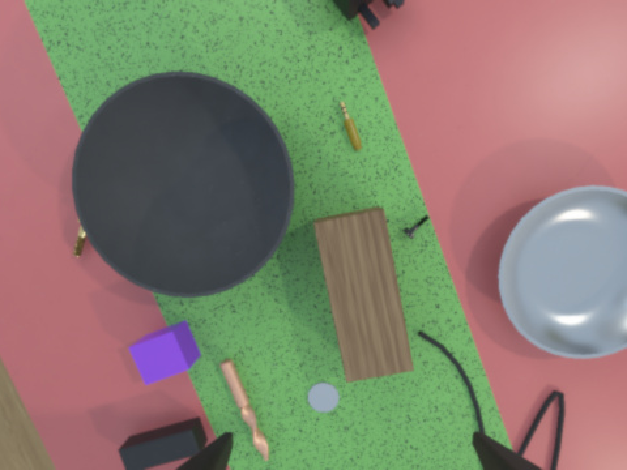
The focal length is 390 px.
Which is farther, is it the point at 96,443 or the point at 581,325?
the point at 96,443

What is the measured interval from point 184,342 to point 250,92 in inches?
7.87

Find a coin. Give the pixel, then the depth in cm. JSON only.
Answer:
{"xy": [323, 397], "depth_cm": 32.0}

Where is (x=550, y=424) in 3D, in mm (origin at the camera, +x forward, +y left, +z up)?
(313, -196, -157)

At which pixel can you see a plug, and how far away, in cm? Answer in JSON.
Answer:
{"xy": [350, 128], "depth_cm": 28.8}

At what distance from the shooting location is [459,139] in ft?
0.956

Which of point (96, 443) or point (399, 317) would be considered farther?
point (96, 443)

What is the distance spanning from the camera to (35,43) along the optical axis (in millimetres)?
304

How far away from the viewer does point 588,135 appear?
285 millimetres

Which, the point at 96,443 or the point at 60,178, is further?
the point at 96,443

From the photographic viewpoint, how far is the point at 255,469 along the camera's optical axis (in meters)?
0.333

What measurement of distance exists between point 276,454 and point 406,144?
0.278 meters

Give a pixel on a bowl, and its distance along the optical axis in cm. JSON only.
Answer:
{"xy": [183, 184], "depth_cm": 30.5}

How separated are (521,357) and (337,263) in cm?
17.7

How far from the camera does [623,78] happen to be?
279 millimetres

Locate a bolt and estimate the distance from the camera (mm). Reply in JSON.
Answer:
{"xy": [416, 227], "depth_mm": 294}

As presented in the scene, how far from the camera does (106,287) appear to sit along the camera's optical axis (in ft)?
1.060

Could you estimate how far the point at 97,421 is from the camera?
0.337m

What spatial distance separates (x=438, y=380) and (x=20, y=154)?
1.246 feet

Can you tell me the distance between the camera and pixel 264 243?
0.281m

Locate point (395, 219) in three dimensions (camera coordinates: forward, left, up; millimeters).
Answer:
(301, -65, 12)

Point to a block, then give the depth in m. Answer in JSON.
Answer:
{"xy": [363, 294], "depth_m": 0.266}
